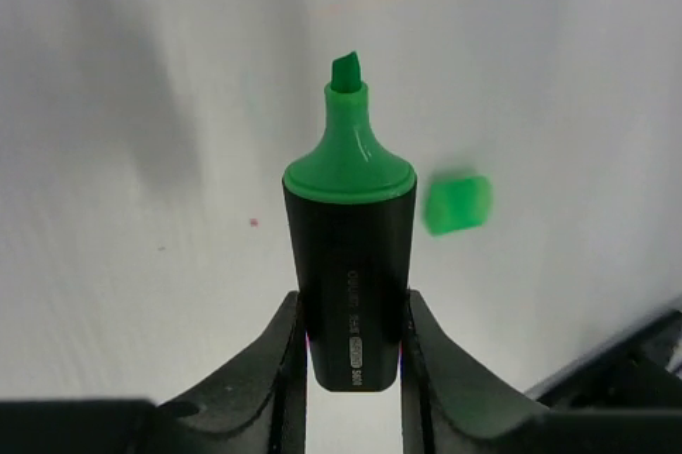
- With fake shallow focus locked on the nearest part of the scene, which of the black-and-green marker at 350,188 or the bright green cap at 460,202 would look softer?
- the bright green cap
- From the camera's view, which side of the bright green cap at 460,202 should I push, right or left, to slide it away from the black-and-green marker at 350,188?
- left
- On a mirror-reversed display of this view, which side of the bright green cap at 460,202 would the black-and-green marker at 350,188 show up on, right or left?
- right
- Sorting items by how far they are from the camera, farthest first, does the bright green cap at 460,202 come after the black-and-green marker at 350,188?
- no
